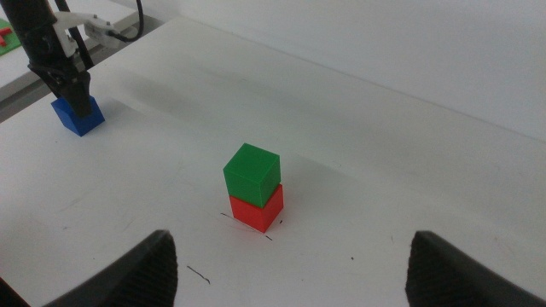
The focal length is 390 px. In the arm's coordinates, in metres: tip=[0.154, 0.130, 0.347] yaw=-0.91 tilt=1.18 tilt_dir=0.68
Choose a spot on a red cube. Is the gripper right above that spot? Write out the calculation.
Red cube: at (257, 217)
Spot straight below the gripper: below the image
Gap right in the image ≈ -0.042 m
Gap up in the image ≈ 0.242 m
Image right, in the arm's axes = (cos(yaw), sin(yaw)) = (cos(-0.91), sin(-0.91)) = (0.614, -0.790)
Image up, in the arm's axes = (-sin(yaw), cos(yaw)) = (0.790, 0.614)
Move = gap right × image right + gap up × image up = -0.042 × (0.614, -0.790) + 0.242 × (0.790, 0.614) = (0.165, 0.182) m
New position = tip + move = (0.154, 0.130) + (0.165, 0.182) = (0.319, 0.312) m
Distance to move = √(0.165² + 0.182²) = 0.246 m
Lined up (within 0.02 m)? 0.246 ≥ 0.02, so no
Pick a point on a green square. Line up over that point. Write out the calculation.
Green square: at (252, 167)
Spot straight below the gripper: below the image
Gap right in the image ≈ -0.042 m
Gap up in the image ≈ 0.258 m
Image right, in the arm's axes = (cos(yaw), sin(yaw)) = (cos(-0.91), sin(-0.91)) = (0.614, -0.790)
Image up, in the arm's axes = (-sin(yaw), cos(yaw)) = (0.790, 0.614)
Move = gap right × image right + gap up × image up = -0.042 × (0.614, -0.790) + 0.258 × (0.790, 0.614) = (0.178, 0.192) m
New position = tip + move = (0.154, 0.130) + (0.178, 0.192) = (0.332, 0.322) m
Distance to move = √(0.178² + 0.192²) = 0.262 m
Already lined up (within 0.02 m)? 0.262 ≥ 0.02, so no
